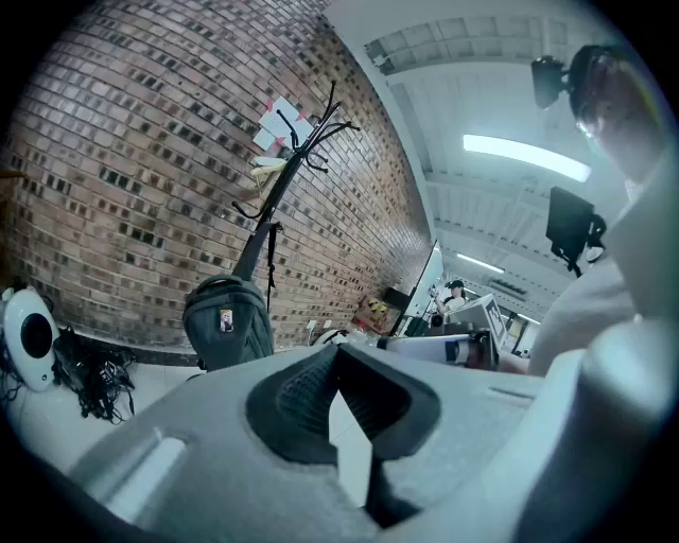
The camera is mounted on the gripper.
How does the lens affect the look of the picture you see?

The view is strongly warped like a fisheye, with dark rounded corners.

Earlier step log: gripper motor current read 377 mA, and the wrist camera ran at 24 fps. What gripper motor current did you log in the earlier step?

377 mA

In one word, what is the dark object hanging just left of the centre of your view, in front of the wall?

backpack

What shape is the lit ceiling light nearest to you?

a long, narrow strip

whats closer to the camera the spot at pixel (307, 325) or the coat rack seen at (278, 190)
Reply in plain English.

The coat rack seen at (278, 190), by the look of it.

